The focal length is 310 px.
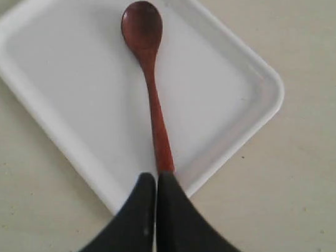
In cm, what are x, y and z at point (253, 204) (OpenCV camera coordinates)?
(7.5, 6.9, 27.6)

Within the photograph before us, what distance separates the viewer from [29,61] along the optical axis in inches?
12.25

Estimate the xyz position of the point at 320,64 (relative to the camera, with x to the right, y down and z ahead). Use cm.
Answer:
(15.0, -6.1, 30.9)

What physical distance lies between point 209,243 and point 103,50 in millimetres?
274

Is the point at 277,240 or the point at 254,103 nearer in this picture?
the point at 277,240

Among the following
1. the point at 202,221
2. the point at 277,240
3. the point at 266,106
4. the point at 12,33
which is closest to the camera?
the point at 202,221

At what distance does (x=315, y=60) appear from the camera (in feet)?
1.017

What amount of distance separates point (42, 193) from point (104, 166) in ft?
0.197

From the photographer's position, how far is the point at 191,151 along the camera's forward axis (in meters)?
0.288

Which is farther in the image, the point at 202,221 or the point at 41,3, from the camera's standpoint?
the point at 41,3

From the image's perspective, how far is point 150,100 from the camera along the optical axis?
0.297m

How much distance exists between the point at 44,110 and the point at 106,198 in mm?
103

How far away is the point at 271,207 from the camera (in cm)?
27.6

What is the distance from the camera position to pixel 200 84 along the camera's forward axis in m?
0.304

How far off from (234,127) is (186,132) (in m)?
0.045

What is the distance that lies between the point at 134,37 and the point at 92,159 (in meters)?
0.127

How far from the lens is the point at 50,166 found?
28.6 centimetres

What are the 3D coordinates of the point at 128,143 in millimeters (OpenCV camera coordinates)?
(-37, 16, 290)

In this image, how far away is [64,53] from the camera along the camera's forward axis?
31.3 centimetres

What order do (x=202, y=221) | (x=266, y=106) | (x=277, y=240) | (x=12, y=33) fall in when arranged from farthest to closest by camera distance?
(x=12, y=33)
(x=266, y=106)
(x=277, y=240)
(x=202, y=221)

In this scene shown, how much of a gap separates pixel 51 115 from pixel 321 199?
0.255 meters

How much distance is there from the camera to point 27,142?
29.2 centimetres
